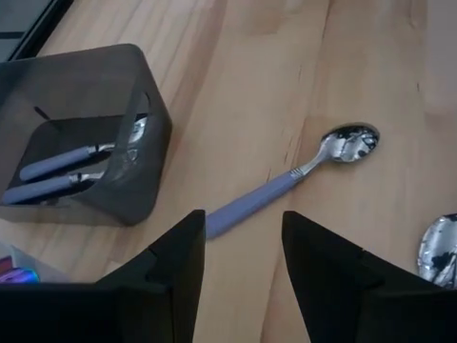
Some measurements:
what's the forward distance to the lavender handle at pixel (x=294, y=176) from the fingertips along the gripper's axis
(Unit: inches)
approximately 5.2 inches
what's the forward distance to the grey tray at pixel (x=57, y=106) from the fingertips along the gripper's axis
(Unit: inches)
approximately 9.6 inches
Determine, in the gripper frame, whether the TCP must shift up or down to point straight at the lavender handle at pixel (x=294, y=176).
down
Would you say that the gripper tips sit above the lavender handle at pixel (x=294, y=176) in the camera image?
no
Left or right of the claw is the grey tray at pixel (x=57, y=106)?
left
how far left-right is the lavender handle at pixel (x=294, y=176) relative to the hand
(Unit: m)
0.048 meters right
